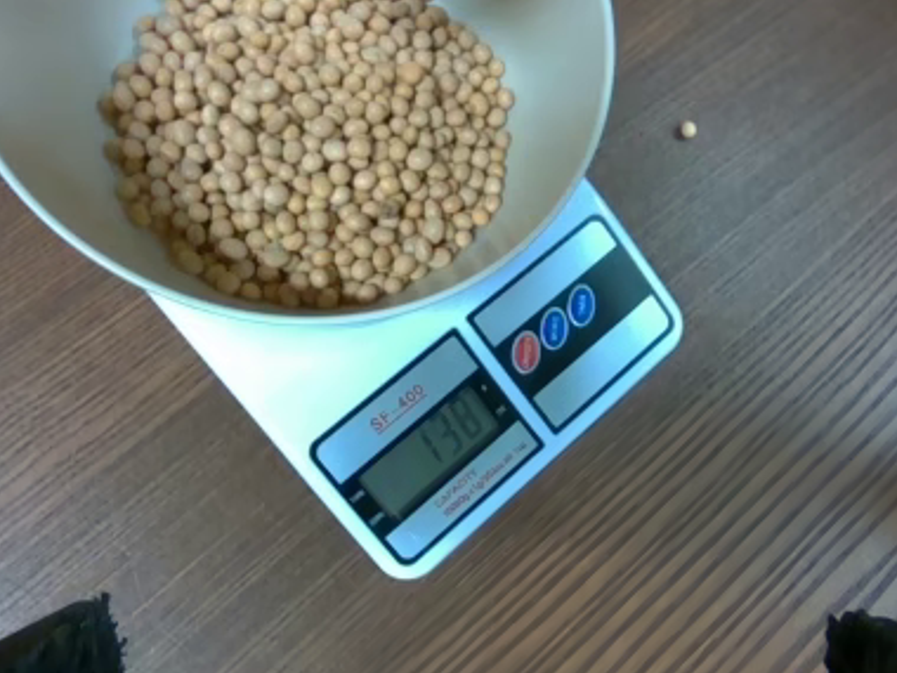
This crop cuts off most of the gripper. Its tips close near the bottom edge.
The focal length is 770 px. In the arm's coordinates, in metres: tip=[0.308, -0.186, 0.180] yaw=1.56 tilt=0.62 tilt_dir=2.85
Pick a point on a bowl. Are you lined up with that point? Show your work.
Bowl: at (36, 8)
Where the gripper would land if it went straight down: (390, 542)
Gap right in the picture ≈ -0.105 m
Gap up in the picture ≈ 0.146 m
Picture right, in the arm's axes = (cos(yaw), sin(yaw)) = (cos(1.56), sin(1.56)) = (0.011, 1.000)
Picture up, in the arm's axes = (-sin(yaw), cos(yaw)) = (-1.000, 0.011)
Move = gap right × picture right + gap up × picture up = -0.105 × (0.011, 1.000) + 0.146 × (-1.000, 0.011) = (-0.147, -0.103) m
Goal = tip + move = (0.308, -0.186) + (-0.147, -0.103) = (0.161, -0.289) m
Length of the move = √((-0.147)² + (-0.103)²) = 0.179 m
Lined up (within 0.02 m)? 0.179 ≥ 0.02, so no
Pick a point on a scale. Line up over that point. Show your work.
Scale: at (421, 409)
Where the gripper would land if it went straight down: (390, 542)
Gap right in the picture ≈ 0.010 m
Gap up in the picture ≈ 0.046 m
Picture right, in the arm's axes = (cos(yaw), sin(yaw)) = (cos(1.56), sin(1.56)) = (0.011, 1.000)
Picture up, in the arm's axes = (-sin(yaw), cos(yaw)) = (-1.000, 0.011)
Move = gap right × picture right + gap up × picture up = 0.010 × (0.011, 1.000) + 0.046 × (-1.000, 0.011) = (-0.046, 0.011) m
Goal = tip + move = (0.308, -0.186) + (-0.046, 0.011) = (0.262, -0.175) m
Length of the move = √((-0.046)² + 0.011²) = 0.047 m
Lined up already (within 0.02 m)? 0.047 ≥ 0.02, so no
